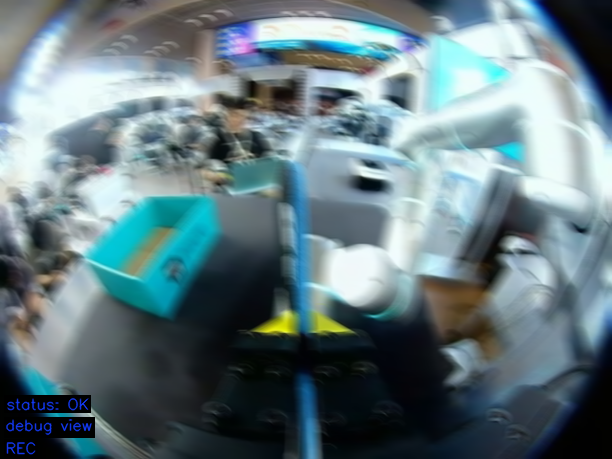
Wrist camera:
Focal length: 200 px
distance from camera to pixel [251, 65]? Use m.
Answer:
approximately 4.47 meters
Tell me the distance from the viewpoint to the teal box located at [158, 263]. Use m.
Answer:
approximately 0.35 meters
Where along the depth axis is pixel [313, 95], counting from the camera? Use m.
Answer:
approximately 5.30 meters
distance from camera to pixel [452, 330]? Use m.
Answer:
approximately 1.07 meters
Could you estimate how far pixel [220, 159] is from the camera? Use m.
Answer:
approximately 1.33 meters
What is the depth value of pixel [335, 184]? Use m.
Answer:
approximately 3.06 meters
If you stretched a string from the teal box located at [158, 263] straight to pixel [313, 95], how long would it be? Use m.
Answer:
approximately 6.65 meters
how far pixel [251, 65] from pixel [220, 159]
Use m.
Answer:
approximately 5.71 meters
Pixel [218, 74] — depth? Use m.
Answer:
approximately 4.49 meters
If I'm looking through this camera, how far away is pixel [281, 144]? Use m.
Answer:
approximately 3.27 meters
